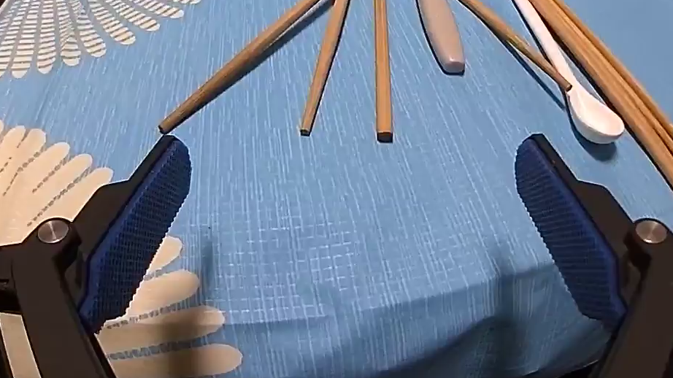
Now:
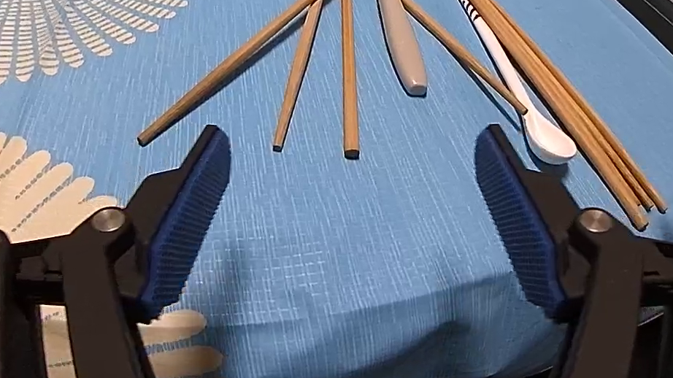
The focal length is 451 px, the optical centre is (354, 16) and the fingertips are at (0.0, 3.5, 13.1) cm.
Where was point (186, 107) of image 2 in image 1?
[210, 92]
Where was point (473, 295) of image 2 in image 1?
[514, 288]
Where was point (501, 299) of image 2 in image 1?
[545, 292]
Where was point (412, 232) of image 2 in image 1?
[448, 218]
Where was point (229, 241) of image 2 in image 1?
[251, 232]
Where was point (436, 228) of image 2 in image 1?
[475, 212]
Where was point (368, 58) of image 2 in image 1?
[402, 35]
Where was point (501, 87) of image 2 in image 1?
[542, 62]
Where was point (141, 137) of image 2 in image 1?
[162, 125]
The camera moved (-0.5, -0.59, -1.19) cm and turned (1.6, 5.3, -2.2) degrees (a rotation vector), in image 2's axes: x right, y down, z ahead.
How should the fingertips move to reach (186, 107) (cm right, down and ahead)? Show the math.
In image 1: (210, 92)
Lens distortion: too large to triangulate
Depth by eye ≈ 19.5 cm
Right of the camera ≈ -7.8 cm
Down from the camera ≈ 4.2 cm
From the fingertips = (right, down, depth) - fingertips = (-7.8, 4.2, 19.5) - (0.0, 3.5, 13.1) = (-7.8, 0.7, 6.4) cm
Is that point where the fingertips would close? no
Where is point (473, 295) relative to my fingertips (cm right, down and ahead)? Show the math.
In image 1: (514, 288)
Lens distortion: too large to triangulate
Depth by eye ≈ 14.1 cm
Right of the camera ≈ 4.4 cm
Down from the camera ≈ 10.5 cm
From the fingertips = (right, down, depth) - fingertips = (4.4, 10.5, 14.1) - (0.0, 3.5, 13.1) = (4.4, 7.0, 1.0) cm
Is that point where the fingertips would close? no
